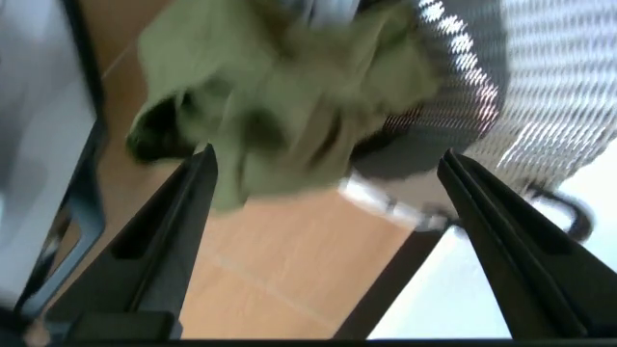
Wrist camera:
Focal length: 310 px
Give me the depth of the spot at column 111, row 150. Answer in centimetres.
54.0 cm
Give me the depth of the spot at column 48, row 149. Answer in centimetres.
32.6 cm
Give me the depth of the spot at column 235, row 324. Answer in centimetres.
74.6 cm
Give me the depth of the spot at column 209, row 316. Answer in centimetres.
71.6 cm
